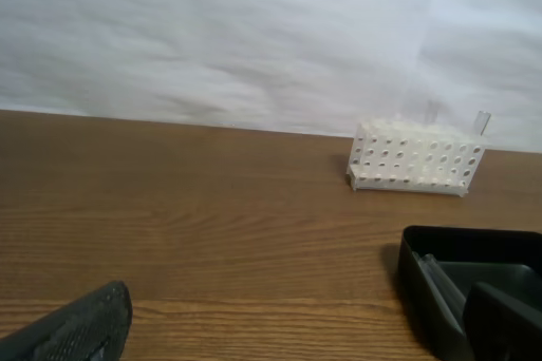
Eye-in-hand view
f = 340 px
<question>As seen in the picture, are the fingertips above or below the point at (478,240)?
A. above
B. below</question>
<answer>B.</answer>
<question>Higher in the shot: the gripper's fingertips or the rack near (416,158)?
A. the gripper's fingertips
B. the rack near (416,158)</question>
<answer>B.</answer>
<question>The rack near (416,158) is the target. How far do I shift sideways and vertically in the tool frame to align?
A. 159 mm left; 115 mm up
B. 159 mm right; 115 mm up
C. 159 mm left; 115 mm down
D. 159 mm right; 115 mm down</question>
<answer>D.</answer>
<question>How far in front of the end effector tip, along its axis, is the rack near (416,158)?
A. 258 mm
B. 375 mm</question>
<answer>B.</answer>
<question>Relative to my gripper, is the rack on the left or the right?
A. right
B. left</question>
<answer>A.</answer>
